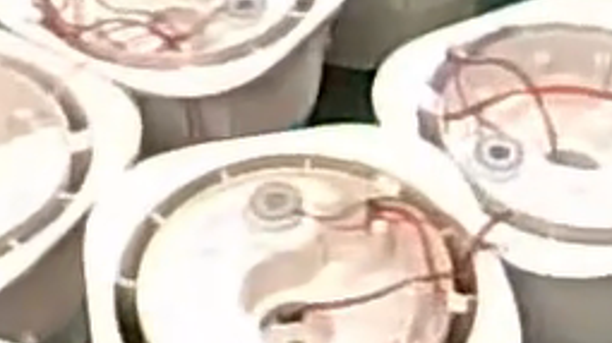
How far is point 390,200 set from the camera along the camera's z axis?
0.53 meters

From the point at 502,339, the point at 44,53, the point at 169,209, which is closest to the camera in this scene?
the point at 502,339

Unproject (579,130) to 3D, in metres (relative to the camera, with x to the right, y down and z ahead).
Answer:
(0.112, -0.017, 0.602)

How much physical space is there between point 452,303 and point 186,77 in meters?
0.16

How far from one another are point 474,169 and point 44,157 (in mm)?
161

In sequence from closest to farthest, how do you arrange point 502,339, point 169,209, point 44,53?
point 502,339 < point 169,209 < point 44,53

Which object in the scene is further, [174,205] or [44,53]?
[44,53]

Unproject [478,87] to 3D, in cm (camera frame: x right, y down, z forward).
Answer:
(6.8, -3.3, 57.7)

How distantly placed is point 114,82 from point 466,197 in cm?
14.6

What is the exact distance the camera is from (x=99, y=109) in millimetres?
561

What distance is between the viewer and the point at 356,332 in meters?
0.51

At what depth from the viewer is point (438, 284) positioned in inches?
19.77

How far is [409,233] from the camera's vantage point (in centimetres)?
52.8

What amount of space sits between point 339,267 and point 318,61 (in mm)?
143

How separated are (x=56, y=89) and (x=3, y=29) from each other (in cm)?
4.7

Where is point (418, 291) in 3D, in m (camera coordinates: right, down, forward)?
(0.038, 0.041, 0.504)

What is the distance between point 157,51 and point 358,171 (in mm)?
109

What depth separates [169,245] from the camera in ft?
1.69

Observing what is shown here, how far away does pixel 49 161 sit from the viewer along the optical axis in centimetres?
54.8

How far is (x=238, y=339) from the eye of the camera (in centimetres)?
49.3

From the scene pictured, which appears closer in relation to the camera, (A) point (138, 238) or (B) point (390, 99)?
(A) point (138, 238)

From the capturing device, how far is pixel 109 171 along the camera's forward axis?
0.54 m
